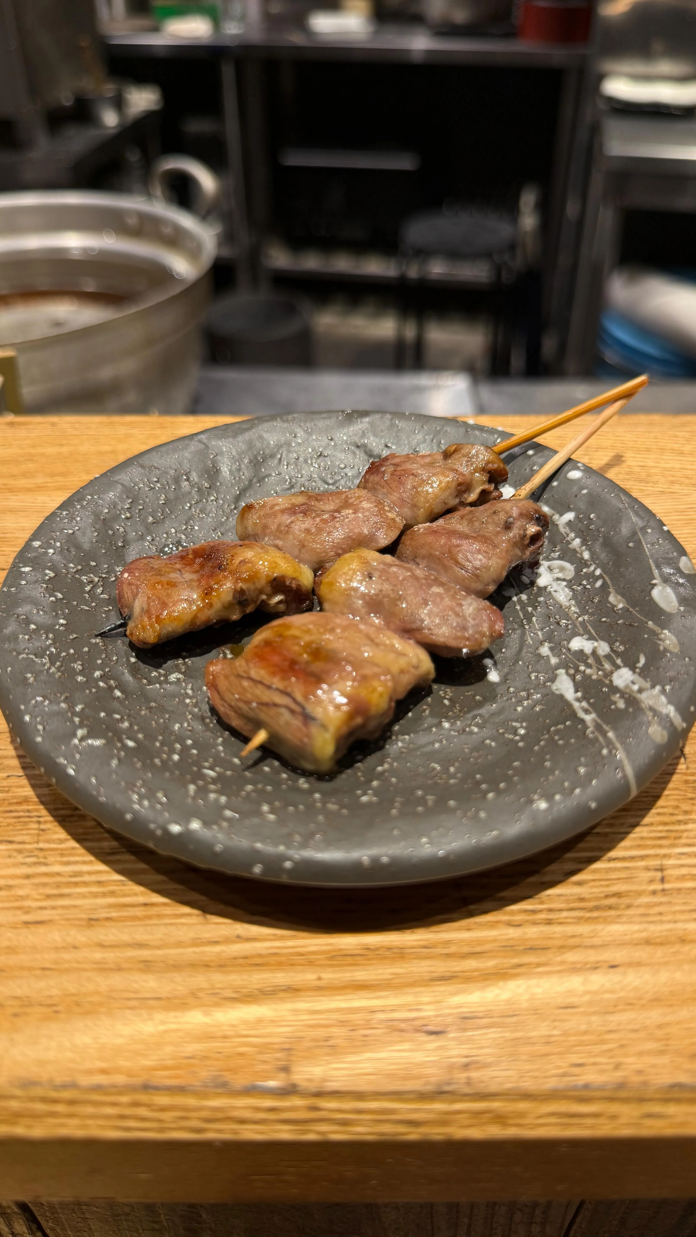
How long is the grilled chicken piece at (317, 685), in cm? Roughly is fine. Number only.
5
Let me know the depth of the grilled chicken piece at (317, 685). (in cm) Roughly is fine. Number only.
25
